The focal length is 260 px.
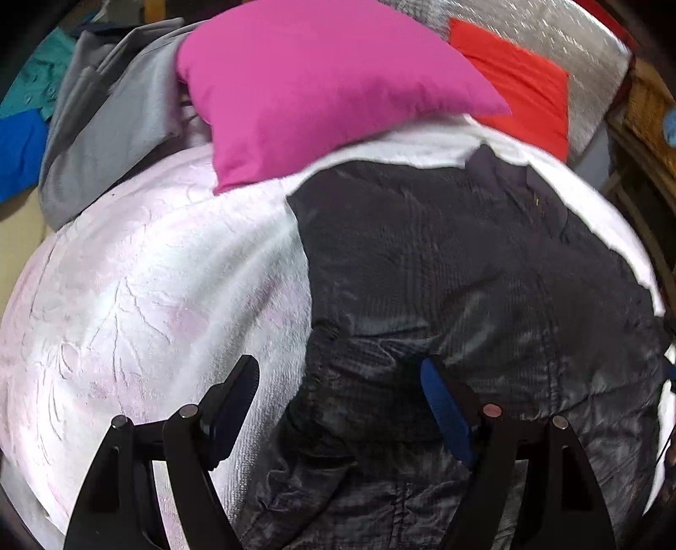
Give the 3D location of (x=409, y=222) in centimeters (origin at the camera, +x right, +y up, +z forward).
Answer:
(4.7, 4.5, 16.3)

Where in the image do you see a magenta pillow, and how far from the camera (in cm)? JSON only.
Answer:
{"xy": [321, 85], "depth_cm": 18.2}

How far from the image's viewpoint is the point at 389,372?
0.374 ft

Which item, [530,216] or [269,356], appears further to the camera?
[530,216]

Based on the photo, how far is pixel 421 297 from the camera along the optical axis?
0.430ft

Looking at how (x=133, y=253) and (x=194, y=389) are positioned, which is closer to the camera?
(x=194, y=389)

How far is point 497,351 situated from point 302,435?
0.108 m

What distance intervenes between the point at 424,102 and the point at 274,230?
21.4 cm

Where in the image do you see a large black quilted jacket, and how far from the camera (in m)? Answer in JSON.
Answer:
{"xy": [465, 275], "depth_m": 0.140}

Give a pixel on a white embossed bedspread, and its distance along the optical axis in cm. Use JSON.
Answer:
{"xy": [148, 296], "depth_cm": 16.5}

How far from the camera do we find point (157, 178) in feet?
0.798

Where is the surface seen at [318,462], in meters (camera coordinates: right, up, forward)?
(-0.009, -0.080, 0.101)

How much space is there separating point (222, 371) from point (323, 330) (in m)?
0.071

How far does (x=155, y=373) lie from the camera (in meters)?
0.136

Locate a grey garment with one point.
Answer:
(106,127)

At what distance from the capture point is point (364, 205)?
168 millimetres

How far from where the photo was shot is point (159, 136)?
217 mm

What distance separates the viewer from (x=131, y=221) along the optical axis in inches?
8.08

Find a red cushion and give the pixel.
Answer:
(520, 85)

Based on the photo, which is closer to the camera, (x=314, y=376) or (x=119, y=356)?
(x=314, y=376)

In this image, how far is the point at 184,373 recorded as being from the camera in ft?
0.455

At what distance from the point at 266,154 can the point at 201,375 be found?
18.9 centimetres
